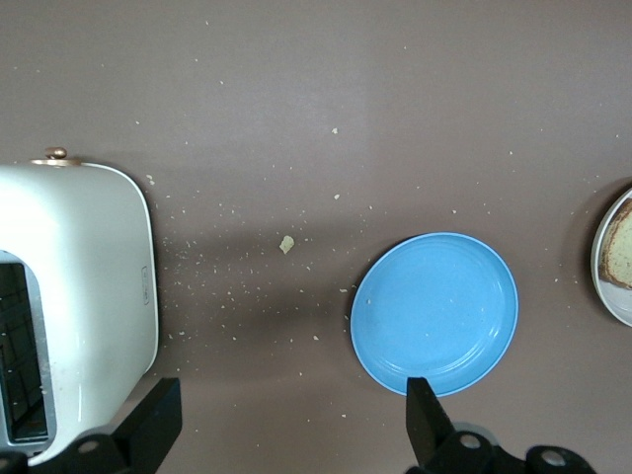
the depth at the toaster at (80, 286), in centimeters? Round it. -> About 26 centimeters
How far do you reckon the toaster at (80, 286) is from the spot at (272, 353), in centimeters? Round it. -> About 24 centimeters
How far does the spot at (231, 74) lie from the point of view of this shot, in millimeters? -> About 383 millimeters
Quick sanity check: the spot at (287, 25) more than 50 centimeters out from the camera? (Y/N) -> N
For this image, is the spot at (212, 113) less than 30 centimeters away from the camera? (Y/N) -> N
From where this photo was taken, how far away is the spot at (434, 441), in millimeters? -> About 112 millimeters
